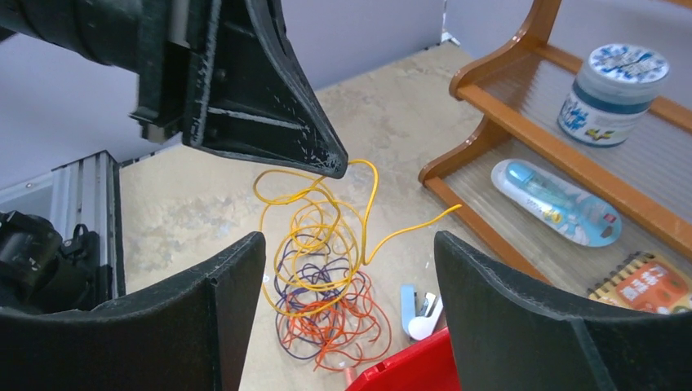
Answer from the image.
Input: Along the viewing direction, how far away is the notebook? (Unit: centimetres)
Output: about 37.3 cm
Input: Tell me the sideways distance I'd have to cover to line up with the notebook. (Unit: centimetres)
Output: right by 31.6 cm
